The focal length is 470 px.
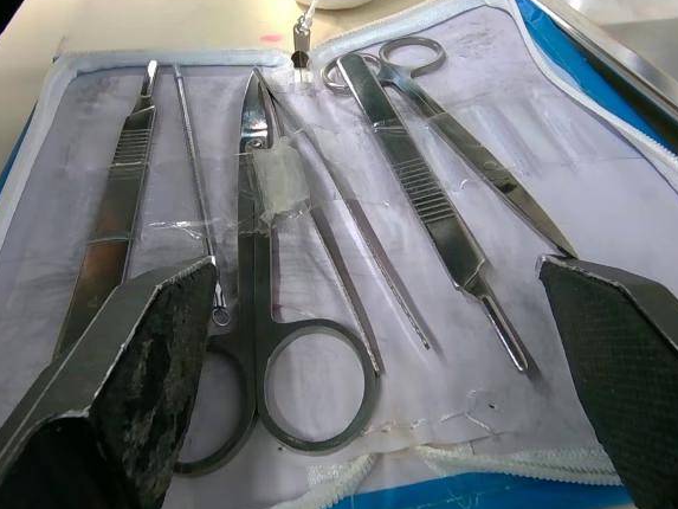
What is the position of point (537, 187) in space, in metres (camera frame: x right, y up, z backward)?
(0.051, 0.017, -0.117)

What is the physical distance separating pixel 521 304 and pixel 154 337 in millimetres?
72

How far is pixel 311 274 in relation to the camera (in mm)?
107

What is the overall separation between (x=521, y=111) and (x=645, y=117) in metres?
0.034

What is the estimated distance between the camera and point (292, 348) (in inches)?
3.79

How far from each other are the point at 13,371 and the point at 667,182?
15.2 cm

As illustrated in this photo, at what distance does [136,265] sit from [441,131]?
8.9cm

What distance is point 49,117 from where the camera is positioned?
137 millimetres

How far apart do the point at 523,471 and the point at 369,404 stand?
2.9cm

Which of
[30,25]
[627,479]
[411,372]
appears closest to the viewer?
[627,479]

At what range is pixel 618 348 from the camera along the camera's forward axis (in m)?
0.072

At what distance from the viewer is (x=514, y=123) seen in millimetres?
133

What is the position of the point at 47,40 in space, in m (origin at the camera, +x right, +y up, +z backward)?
(-0.118, 0.087, -0.183)

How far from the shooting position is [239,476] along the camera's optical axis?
0.081 metres

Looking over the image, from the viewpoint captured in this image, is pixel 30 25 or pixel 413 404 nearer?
pixel 413 404

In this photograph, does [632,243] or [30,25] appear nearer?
[632,243]

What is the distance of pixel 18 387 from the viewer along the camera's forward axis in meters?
0.086

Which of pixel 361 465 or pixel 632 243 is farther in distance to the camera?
pixel 632 243

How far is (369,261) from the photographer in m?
0.108

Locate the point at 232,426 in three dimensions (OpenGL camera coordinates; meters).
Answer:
(-0.020, -0.032, -0.086)

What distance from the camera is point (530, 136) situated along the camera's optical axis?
0.129 m

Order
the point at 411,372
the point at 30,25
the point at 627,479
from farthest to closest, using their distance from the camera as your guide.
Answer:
the point at 30,25, the point at 411,372, the point at 627,479

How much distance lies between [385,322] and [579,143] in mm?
76
